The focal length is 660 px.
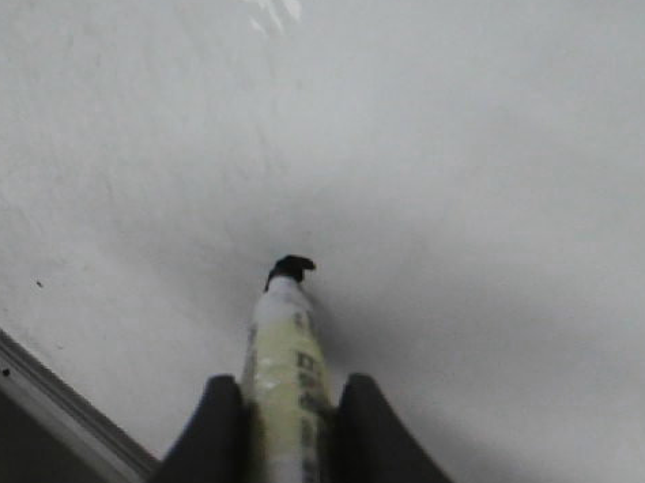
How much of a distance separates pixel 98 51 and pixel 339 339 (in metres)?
0.108

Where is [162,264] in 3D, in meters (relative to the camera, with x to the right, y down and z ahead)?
(-0.049, 0.007, 0.202)

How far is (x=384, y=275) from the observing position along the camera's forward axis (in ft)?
0.561

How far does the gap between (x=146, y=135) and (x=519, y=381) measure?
0.122m

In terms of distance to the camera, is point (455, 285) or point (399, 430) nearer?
point (399, 430)

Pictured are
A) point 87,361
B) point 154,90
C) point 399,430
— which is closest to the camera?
point 399,430

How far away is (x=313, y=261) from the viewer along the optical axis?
0.589 ft

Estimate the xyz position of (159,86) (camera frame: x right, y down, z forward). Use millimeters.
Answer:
(-46, -44, 186)

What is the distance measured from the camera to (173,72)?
183mm

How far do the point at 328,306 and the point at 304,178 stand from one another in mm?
35

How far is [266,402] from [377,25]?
0.094 m

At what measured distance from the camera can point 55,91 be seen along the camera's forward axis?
0.667ft

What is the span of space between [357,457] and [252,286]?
0.347 ft

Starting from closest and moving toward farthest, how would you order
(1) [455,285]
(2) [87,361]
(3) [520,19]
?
(3) [520,19] → (1) [455,285] → (2) [87,361]

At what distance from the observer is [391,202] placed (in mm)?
165

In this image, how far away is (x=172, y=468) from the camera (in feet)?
0.274

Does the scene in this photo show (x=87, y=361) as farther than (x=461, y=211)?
Yes

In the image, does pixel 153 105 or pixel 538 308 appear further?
pixel 153 105

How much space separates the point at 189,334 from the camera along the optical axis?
205mm

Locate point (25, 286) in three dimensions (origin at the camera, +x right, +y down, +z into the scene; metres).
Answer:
(-0.103, 0.016, 0.229)

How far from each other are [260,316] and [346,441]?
1.45 inches

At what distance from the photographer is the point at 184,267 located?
0.653 ft

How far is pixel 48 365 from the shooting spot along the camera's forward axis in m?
0.233
